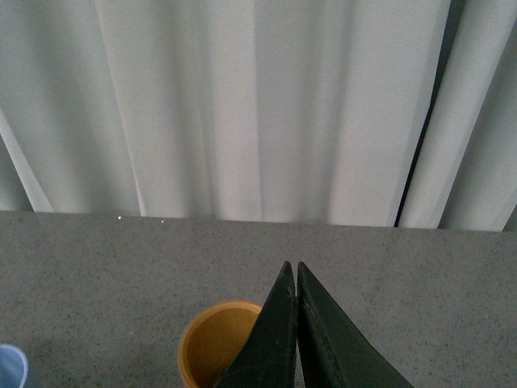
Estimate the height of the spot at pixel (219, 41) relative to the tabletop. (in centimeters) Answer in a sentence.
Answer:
Its height is 29.3 centimeters.
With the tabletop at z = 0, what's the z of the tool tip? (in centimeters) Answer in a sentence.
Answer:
I'd estimate 27.3 centimeters.
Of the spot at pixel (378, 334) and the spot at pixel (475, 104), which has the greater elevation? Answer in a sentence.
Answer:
It's the spot at pixel (475, 104).
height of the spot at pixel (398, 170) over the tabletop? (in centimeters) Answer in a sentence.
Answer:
Its height is 11.2 centimeters.
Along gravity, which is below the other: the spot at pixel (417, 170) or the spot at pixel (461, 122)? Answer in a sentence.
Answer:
It's the spot at pixel (417, 170).
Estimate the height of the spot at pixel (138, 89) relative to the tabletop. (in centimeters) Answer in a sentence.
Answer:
Its height is 23.1 centimeters.
